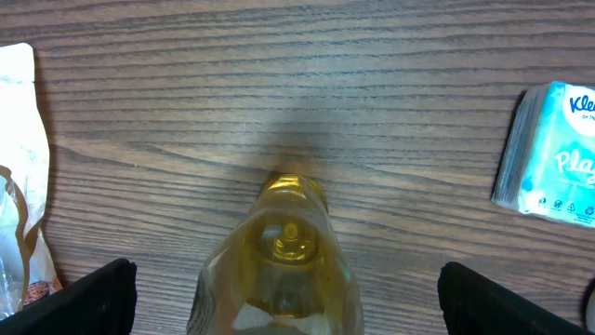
Is the separation between the teal packet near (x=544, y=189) and the tool tip below 300 millimetres?
a) Yes
b) No
Answer: a) Yes
